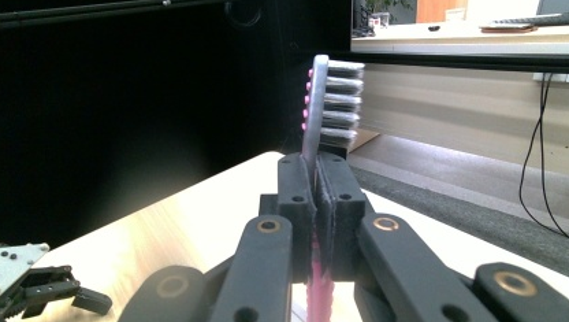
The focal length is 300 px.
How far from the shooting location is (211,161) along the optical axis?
148.9 centimetres

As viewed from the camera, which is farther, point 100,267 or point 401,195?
point 401,195

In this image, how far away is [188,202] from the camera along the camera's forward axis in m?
0.549

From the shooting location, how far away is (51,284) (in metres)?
0.324

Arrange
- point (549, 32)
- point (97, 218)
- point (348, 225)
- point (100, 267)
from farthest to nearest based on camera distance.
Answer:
point (97, 218) → point (549, 32) → point (100, 267) → point (348, 225)

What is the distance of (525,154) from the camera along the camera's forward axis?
1.175 m

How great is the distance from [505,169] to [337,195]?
1937 mm

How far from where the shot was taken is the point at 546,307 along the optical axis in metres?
0.048

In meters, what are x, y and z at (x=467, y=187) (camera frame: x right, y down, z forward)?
(0.946, 0.135, 1.538)

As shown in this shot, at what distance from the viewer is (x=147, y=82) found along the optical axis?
1210 mm

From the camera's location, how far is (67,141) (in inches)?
43.15

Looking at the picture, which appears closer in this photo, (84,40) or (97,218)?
(84,40)

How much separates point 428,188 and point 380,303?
1724mm

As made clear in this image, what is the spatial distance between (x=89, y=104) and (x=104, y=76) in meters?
0.122

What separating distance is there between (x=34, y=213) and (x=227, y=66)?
0.977m

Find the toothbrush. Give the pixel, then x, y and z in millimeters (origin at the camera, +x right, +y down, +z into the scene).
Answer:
(320, 113), at (12, -16, 97)

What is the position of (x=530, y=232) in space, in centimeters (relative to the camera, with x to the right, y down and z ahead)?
(101.7, 29.5, 123.0)

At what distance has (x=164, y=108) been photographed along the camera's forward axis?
50.44 inches
